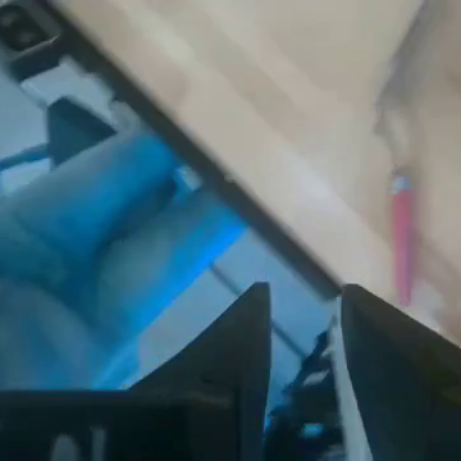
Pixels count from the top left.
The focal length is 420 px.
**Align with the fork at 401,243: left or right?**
My answer: right.

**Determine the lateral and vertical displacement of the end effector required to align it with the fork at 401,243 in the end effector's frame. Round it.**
Move the gripper 3 inches to the right and 2 inches down.

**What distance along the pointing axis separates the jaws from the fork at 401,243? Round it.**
6 inches.

